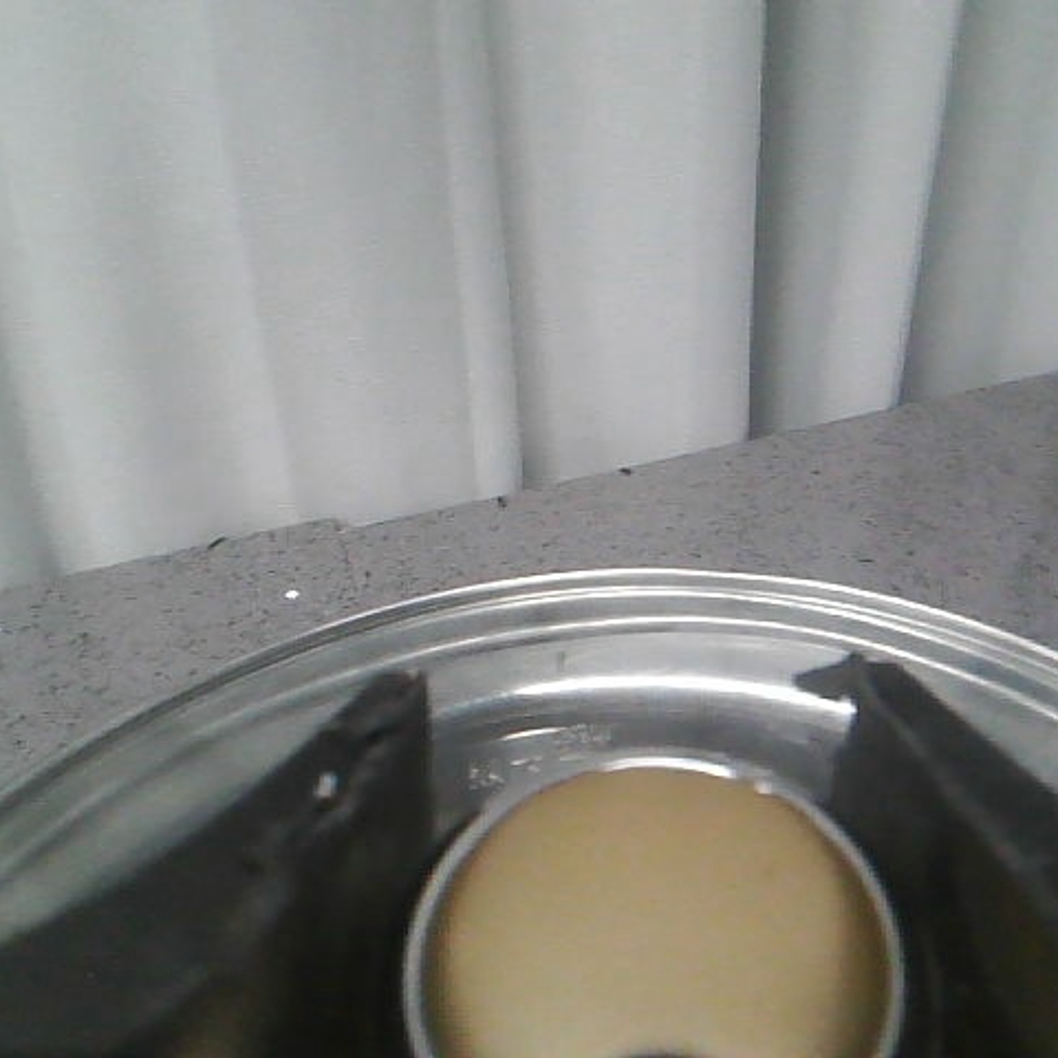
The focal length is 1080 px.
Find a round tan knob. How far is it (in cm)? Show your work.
Pixel: (653, 926)
Opposite edges: (417, 904), (887, 904)
Span in the image = 887 − 417 = 470 px
Actual span ≈ 3.8 cm
Depth = focal length × actual span / span in the image = 1080 × 3.8 / 470 = 8.7 cm
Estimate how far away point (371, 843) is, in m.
0.090
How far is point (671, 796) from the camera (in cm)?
9.7
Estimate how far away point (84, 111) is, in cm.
38.3
